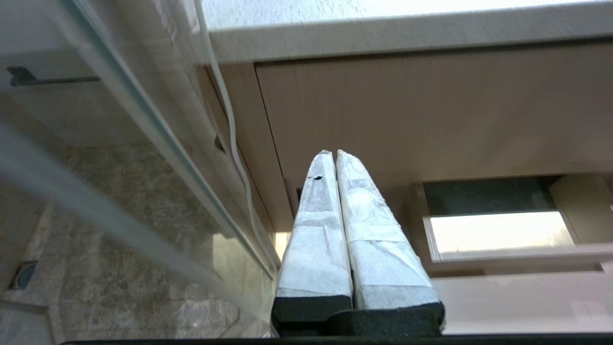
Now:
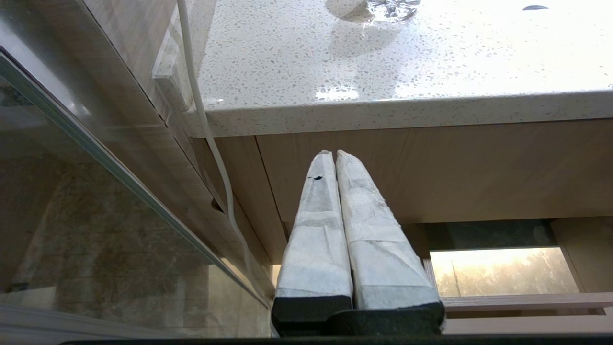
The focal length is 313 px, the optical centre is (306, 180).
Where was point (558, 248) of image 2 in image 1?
[557, 213]
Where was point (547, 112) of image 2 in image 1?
[533, 30]
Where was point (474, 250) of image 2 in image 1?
[474, 218]
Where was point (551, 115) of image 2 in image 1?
[537, 34]
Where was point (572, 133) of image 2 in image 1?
[560, 63]
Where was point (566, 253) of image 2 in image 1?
[566, 218]
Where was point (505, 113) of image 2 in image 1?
[492, 32]
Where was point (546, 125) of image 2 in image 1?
[534, 52]
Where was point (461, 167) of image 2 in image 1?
[455, 108]
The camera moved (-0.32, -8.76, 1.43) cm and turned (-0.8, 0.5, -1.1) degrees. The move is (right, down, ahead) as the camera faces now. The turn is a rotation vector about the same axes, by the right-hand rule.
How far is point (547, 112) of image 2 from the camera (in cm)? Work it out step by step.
Same point in image 1: (533, 30)
Lens distortion: small
With the camera's turn undone = (533, 30) rotated by (0.8, -0.5, 1.1) degrees = (533, 30)
Shift in y = 30 - 112 = -82 px
Pixels from centre = 30 - 180 = -150 px
Depth = (focal length × move down - pixels from centre × move ahead) / shift = (313 × (-8.76) - (-150) × 1.43) / (-82) = (-2741.88 - (-214.5)) / (-82) = -2527.38 / (-82) = 30.8 cm
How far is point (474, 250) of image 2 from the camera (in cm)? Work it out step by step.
Same point in image 1: (474, 218)
Lens distortion: small
With the camera's turn undone = (474, 218) rotated by (0.8, -0.5, 1.1) degrees = (470, 217)
Shift in y = 217 - 250 = -33 px
Pixels from centre = 217 - 180 = 37 px
Depth = (focal length × move down - pixels from centre × move ahead) / shift = (313 × (-8.76) - 37 × 1.43) / (-33) = (-2741.88 - 52.91) / (-33) = -2794.79 / (-33) = 84.7 cm
